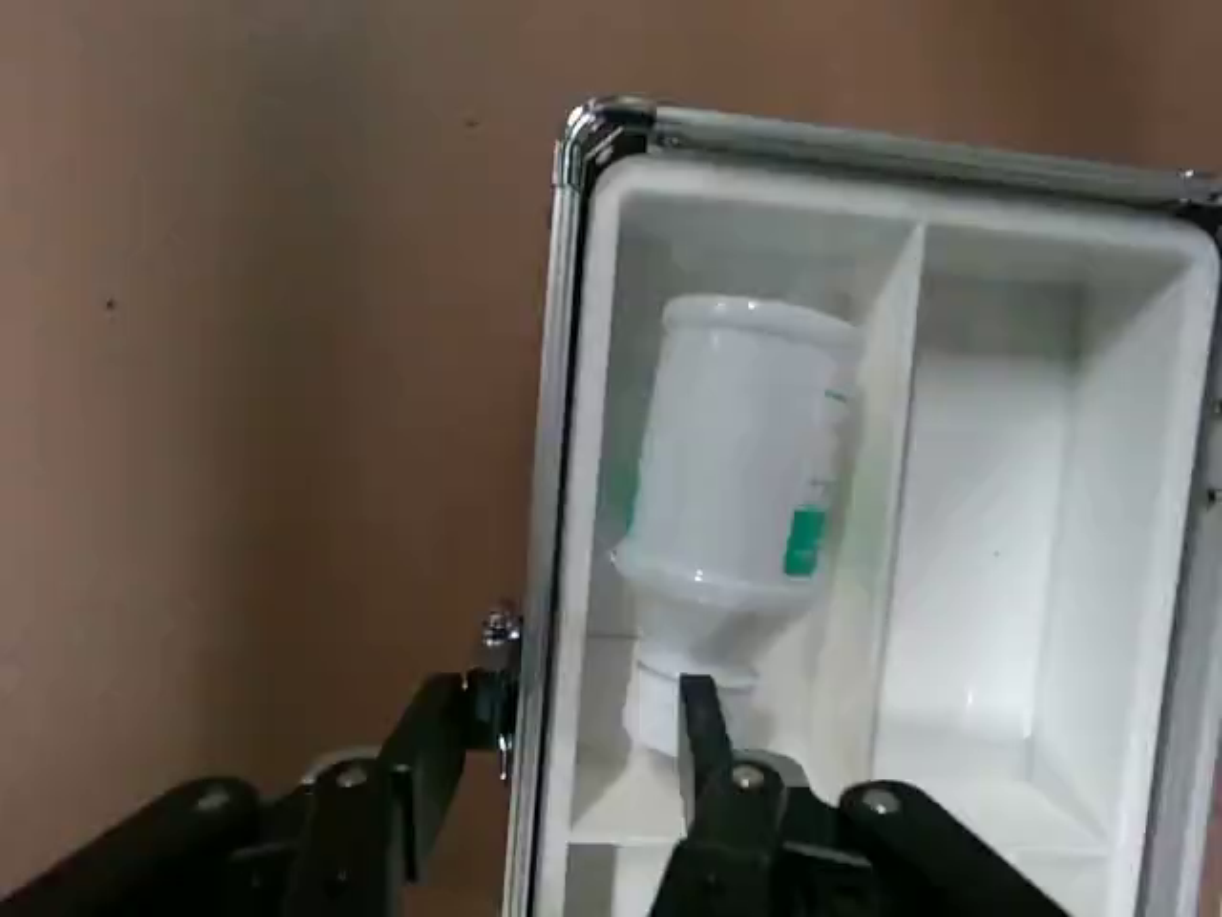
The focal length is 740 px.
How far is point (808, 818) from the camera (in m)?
0.10
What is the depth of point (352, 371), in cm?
26.1
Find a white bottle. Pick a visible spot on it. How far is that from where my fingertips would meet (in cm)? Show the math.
Where the fingertips would meet: at (575, 709), depth ≈ 15.6 cm
White bottle: at (736, 467), depth ≈ 15.2 cm
Ahead = object depth − fingertip depth = 15.2 − 15.6 = -0.4 cm
Right of the fingertips ≈ 3.3 cm
Down from the fingertips ≈ -5.1 cm
Distance = √(ahead² + right² + down²) = √((-0.4)² + 3.3² + (-5.1)²) = 6.1 cm
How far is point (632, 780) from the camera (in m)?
0.18
